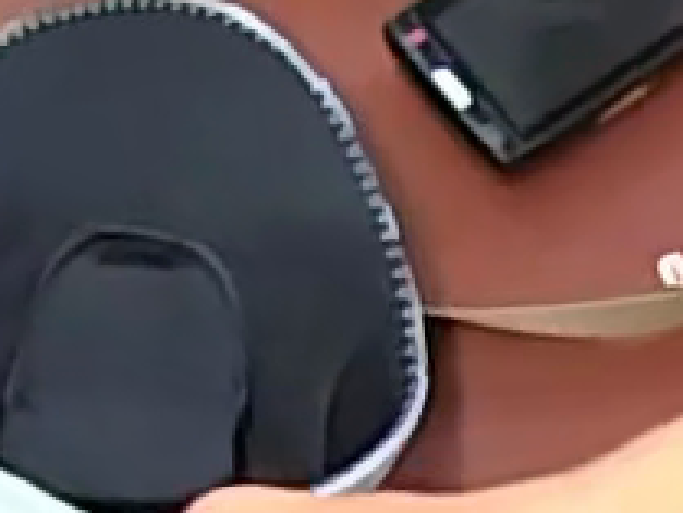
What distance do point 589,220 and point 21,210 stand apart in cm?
18.5

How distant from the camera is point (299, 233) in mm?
618

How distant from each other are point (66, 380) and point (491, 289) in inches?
5.63

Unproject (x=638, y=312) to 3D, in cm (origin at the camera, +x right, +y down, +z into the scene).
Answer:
(9.4, 1.8, 62.5)

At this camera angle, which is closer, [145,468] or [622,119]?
[145,468]

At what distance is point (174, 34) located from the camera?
642 mm

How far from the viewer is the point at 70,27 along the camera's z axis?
63.8 cm

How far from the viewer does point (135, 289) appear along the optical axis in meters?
0.606

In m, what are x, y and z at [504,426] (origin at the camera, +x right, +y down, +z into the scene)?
(0.051, 0.054, 0.614)

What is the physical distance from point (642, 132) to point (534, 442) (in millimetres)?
110

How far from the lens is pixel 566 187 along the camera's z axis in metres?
0.637

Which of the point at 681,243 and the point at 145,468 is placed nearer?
the point at 145,468

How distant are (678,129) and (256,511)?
0.284m

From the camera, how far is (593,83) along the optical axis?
63.7 centimetres

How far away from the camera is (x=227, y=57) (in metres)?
0.641

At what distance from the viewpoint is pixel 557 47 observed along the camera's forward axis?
63.7 centimetres

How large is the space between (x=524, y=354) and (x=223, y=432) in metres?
0.102

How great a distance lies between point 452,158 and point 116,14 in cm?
12.3

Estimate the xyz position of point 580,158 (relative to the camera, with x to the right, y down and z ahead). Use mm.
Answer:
(77, -32, 638)

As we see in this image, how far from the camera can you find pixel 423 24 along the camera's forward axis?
632 mm
